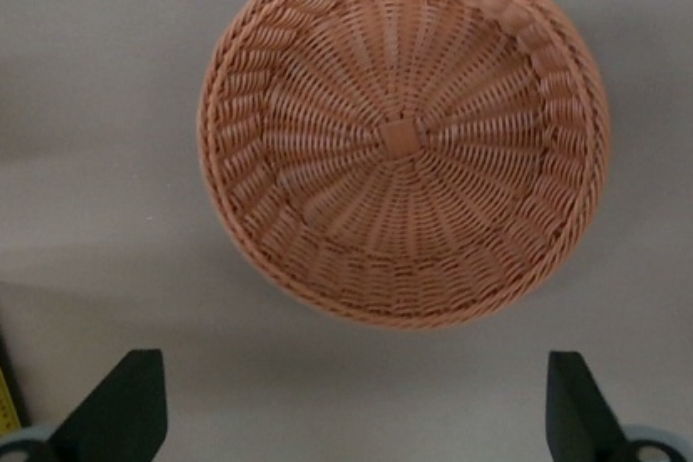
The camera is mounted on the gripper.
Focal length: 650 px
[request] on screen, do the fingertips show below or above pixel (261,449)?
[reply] above
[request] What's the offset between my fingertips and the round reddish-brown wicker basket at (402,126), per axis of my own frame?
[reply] right by 0.9 cm, up by 1.6 cm, forward by 34.2 cm
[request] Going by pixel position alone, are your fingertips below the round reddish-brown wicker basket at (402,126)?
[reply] yes
